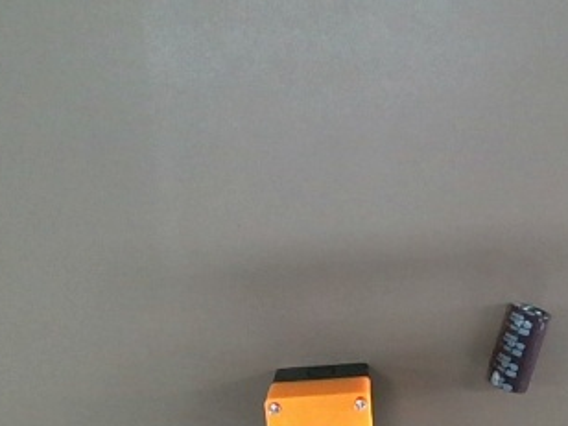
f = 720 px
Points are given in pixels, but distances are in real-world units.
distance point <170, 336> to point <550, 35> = 35.1 centimetres
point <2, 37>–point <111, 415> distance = 28.2 centimetres
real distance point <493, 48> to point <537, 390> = 25.6 centimetres
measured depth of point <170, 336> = 54.5 centimetres
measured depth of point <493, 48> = 49.2 centimetres
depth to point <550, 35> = 48.7 centimetres
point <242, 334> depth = 53.9 centimetres
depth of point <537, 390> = 51.9 centimetres
